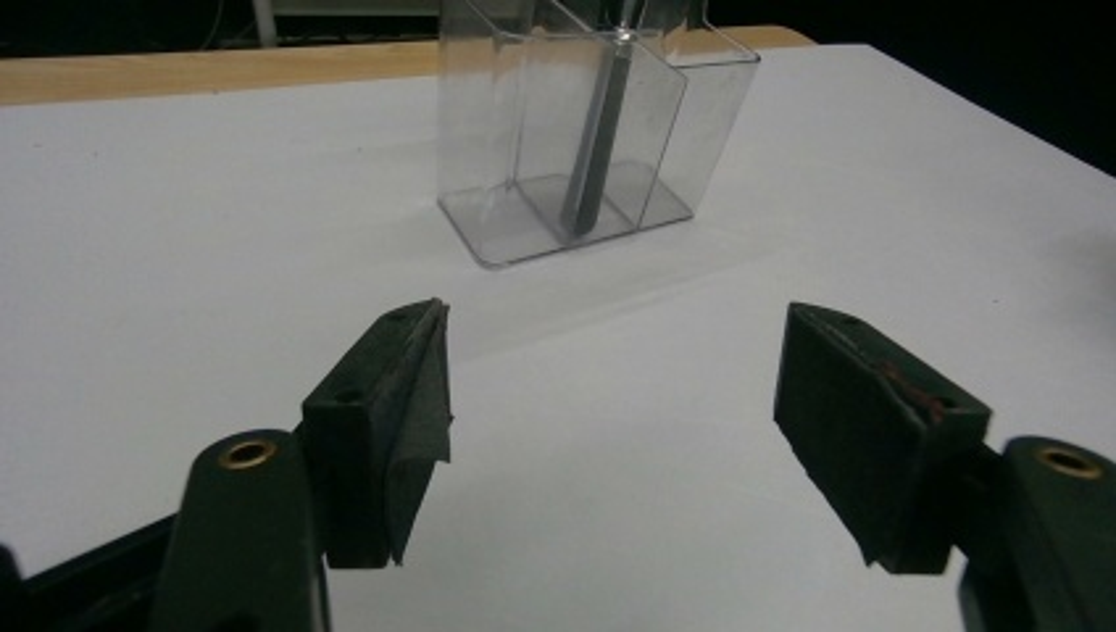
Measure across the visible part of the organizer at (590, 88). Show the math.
Physical size ≈ 13.1 cm
Opposite edges: (440, 132), (727, 132)
Apparent size = 727 − 440 = 287 px
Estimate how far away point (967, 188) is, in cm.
40.0
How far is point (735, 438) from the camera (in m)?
0.21
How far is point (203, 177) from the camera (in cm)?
26.2
